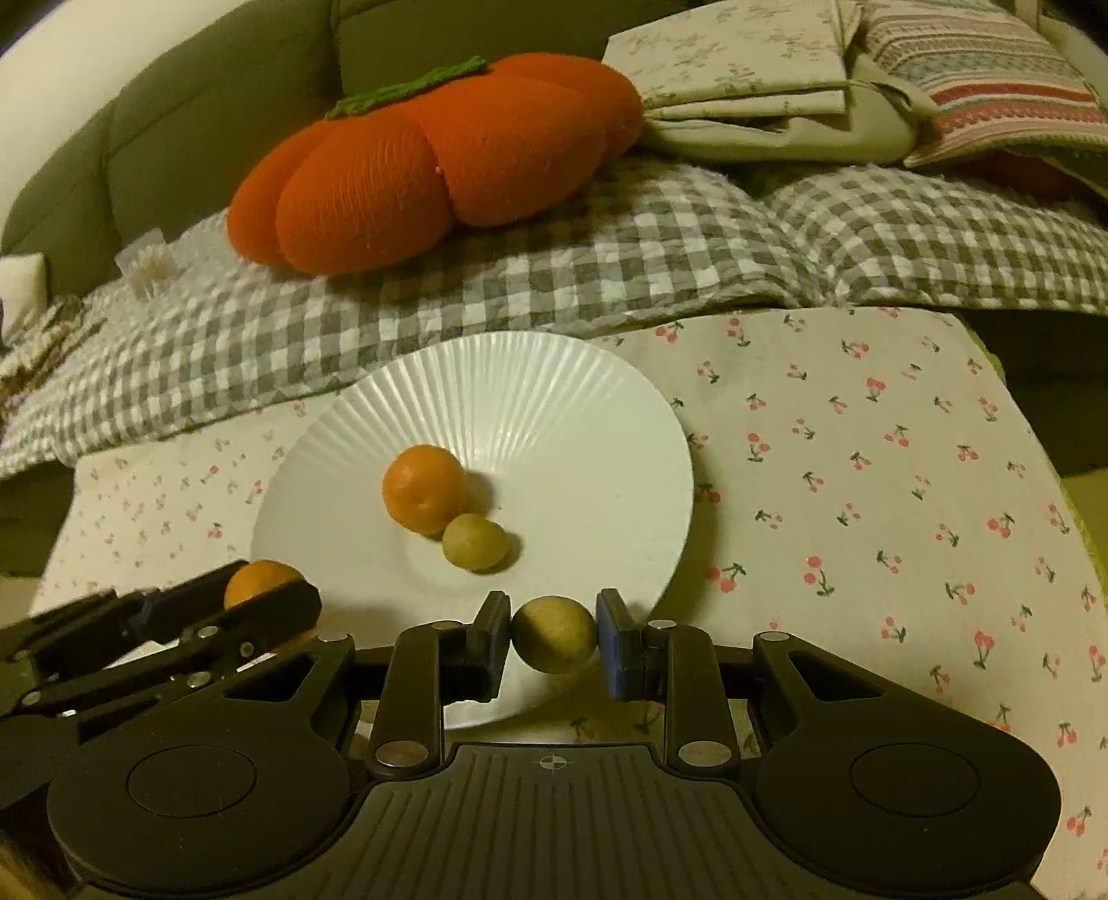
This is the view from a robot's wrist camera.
1. Of the statements the small yellow-green fruit near (554,635) is nearer or the small tan fruit near (475,543) is nearer, regarding closeness to the lens, which one holds?
the small yellow-green fruit is nearer
2. If an object sitting exactly at the photo's centre swapped places with the cherry-print cloth near (865,485), which way would the cherry-print cloth near (865,485) move, right or left?
left
3. A robot reported the small tan fruit near (475,543) as the less distant object compared with the small yellow-green fruit near (554,635). Was that report accurate?
no
